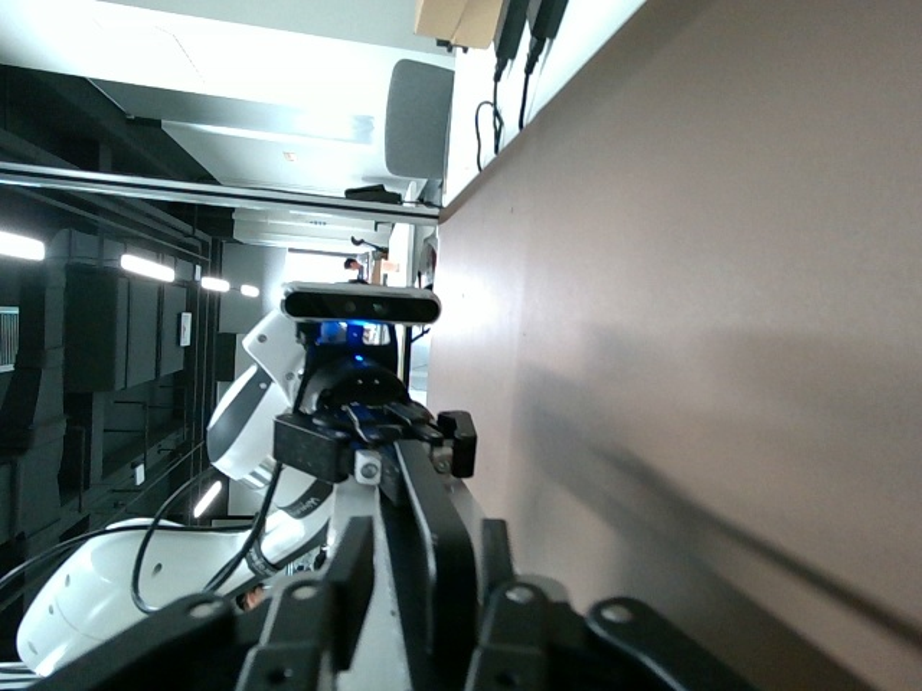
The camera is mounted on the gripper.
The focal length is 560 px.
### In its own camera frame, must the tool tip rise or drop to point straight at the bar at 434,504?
up

